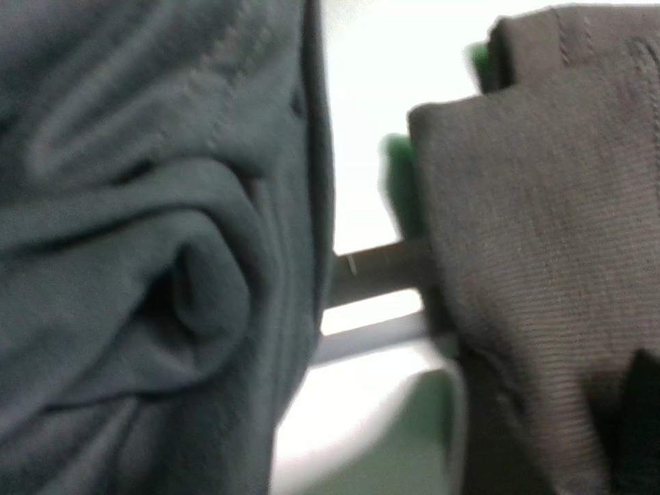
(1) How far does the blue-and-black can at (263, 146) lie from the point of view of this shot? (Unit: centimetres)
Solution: This image doesn't seem to have a blue-and-black can in it.
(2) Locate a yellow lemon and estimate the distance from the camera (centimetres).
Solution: I'd need a view that shows the yellow lemon, and this one doesn't.
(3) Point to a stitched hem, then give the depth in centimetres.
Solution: (571, 206), 11.0 centimeters
